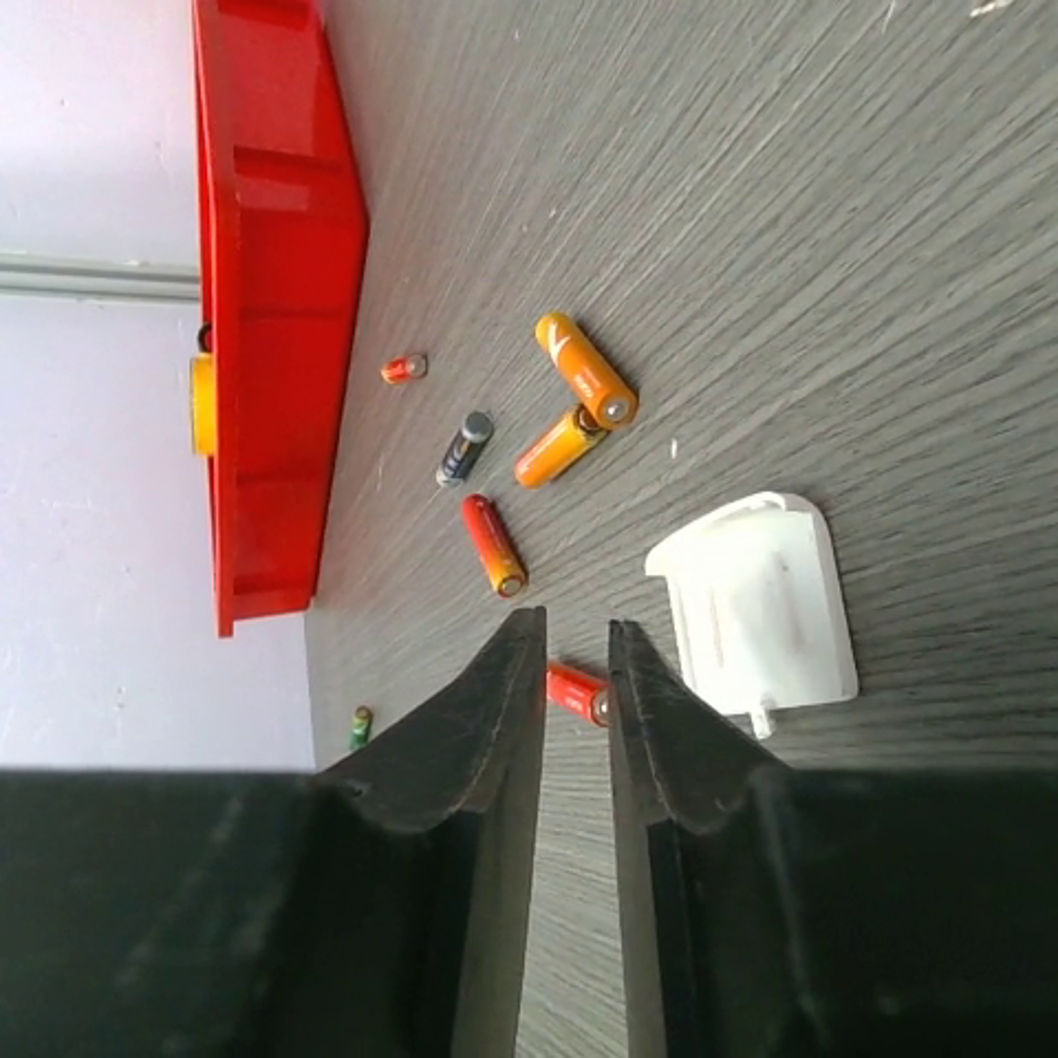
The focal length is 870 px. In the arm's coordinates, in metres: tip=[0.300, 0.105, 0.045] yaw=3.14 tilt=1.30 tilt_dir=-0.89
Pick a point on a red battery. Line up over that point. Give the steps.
Red battery: pixel (578, 693)
Where the gripper would land: (722, 623)
Offset right in the picture ≈ -0.053 m
Offset up in the picture ≈ -0.023 m
Picture right, in the arm's axes = (cos(yaw), sin(yaw)) = (cos(3.14), sin(3.14)) = (-1.000, 0.002)
Picture up, in the arm's axes = (-sin(yaw), cos(yaw)) = (-0.002, -1.000)
Move = offset right * picture right + offset up * picture up = -0.053 * (-1.000, 0.002) + (-0.023) * (-0.002, -1.000) = (0.053, 0.023) m
Target = tip + move = (0.300, 0.105) + (0.053, 0.023) = (0.353, 0.128) m
Distance to move = sqrt(0.053^2 + 0.023^2) = 0.058 m
Lined up before moving (within 0.02 m)? 0.058 >= 0.02, so no
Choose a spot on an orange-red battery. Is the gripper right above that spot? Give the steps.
Orange-red battery: pixel (490, 538)
Where the gripper would land: (722, 623)
Offset right in the picture ≈ -0.124 m
Offset up in the picture ≈ 0.011 m
Picture right, in the arm's axes = (cos(yaw), sin(yaw)) = (cos(3.14), sin(3.14)) = (-1.000, 0.002)
Picture up, in the arm's axes = (-sin(yaw), cos(yaw)) = (-0.002, -1.000)
Move = offset right * picture right + offset up * picture up = -0.124 * (-1.000, 0.002) + 0.011 * (-0.002, -1.000) = (0.124, -0.011) m
Target = tip + move = (0.300, 0.105) + (0.124, -0.011) = (0.424, 0.094) m
Distance to move = sqrt(0.124^2 + (-0.011)^2) = 0.124 m
Lined up (within 0.02 m)? 0.124 >= 0.02, so no
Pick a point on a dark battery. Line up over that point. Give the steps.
Dark battery: pixel (477, 430)
Where the gripper would land: (722, 623)
Offset right in the picture ≈ -0.138 m
Offset up in the picture ≈ 0.046 m
Picture right, in the arm's axes = (cos(yaw), sin(yaw)) = (cos(3.14), sin(3.14)) = (-1.000, 0.002)
Picture up, in the arm's axes = (-sin(yaw), cos(yaw)) = (-0.002, -1.000)
Move = offset right * picture right + offset up * picture up = -0.138 * (-1.000, 0.002) + 0.046 * (-0.002, -1.000) = (0.138, -0.046) m
Target = tip + move = (0.300, 0.105) + (0.138, -0.046) = (0.438, 0.059) m
Distance to move = sqrt(0.138^2 + (-0.046)^2) = 0.145 m
Lined up before moving (within 0.02 m)? 0.145 >= 0.02, so no
